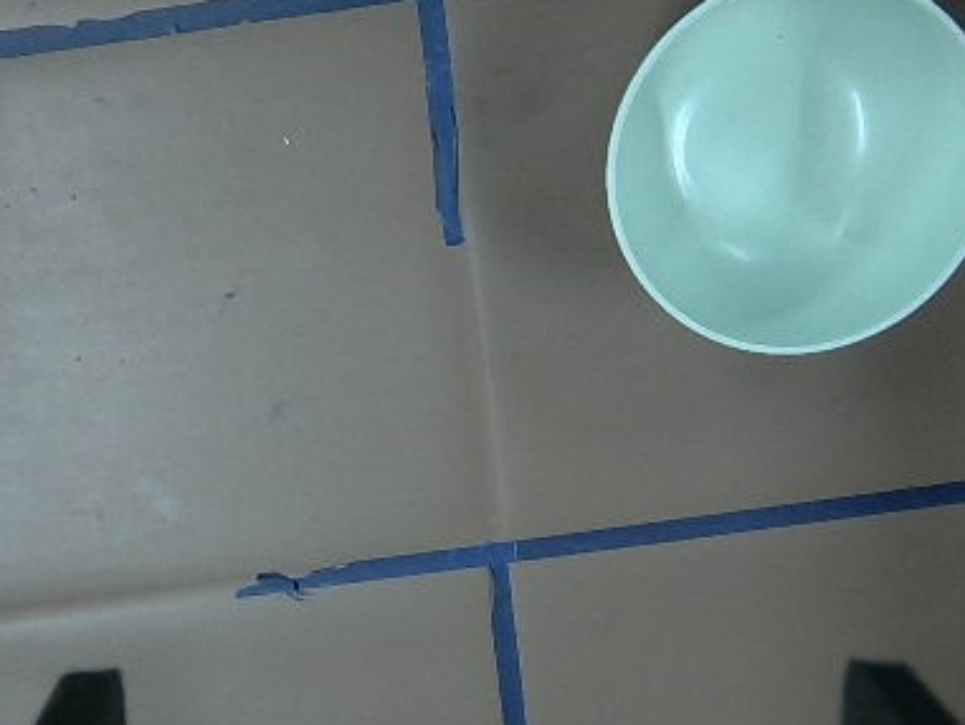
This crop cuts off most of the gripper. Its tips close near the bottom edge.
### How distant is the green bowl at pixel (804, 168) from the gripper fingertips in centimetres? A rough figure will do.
I'd put it at 34 centimeters.

